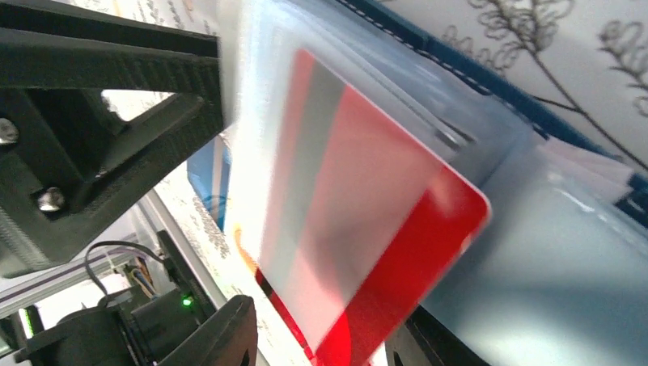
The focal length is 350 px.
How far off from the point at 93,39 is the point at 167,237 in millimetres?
327

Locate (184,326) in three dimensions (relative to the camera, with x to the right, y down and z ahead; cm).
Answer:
(-14.3, 14.7, 34.9)

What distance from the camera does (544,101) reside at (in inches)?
2.45

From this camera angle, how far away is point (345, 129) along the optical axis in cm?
7.2

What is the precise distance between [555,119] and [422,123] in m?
0.024

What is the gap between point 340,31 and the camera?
73mm

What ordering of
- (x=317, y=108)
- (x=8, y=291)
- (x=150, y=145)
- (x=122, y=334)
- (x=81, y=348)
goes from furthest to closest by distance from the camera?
(x=8, y=291)
(x=122, y=334)
(x=81, y=348)
(x=150, y=145)
(x=317, y=108)

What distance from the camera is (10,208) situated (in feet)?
0.294

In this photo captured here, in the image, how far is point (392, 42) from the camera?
75 millimetres

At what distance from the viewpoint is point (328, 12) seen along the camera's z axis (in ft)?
0.266

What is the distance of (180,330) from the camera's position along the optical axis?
1.132ft

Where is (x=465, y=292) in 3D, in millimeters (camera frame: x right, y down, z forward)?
(33, 26, 82)

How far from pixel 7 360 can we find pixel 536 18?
0.404m

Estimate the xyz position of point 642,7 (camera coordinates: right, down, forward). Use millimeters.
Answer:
(44, -24, 49)

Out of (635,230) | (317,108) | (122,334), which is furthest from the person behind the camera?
(122,334)

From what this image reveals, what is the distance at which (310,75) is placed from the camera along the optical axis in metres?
0.076

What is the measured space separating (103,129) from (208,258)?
0.658 ft

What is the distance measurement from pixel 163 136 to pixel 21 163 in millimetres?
36

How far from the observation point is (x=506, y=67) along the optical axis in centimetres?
6.5

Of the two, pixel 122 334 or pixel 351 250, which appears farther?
pixel 122 334

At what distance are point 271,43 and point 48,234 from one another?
83 millimetres

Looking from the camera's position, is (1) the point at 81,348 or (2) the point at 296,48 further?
(1) the point at 81,348

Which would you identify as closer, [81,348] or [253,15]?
[253,15]
